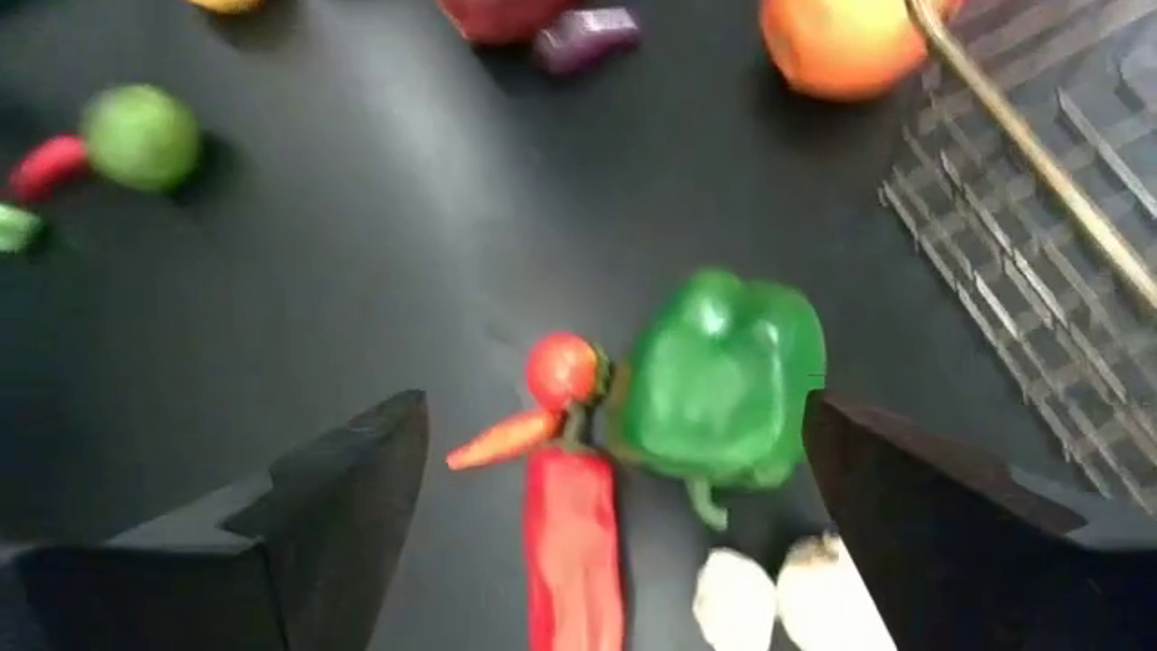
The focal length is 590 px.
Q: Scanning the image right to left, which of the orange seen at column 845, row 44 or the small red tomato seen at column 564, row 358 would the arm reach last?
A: the small red tomato
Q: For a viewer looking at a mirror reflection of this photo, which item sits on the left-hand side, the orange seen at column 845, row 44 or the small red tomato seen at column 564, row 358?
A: the orange
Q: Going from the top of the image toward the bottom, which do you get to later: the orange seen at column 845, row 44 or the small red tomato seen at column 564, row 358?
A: the small red tomato
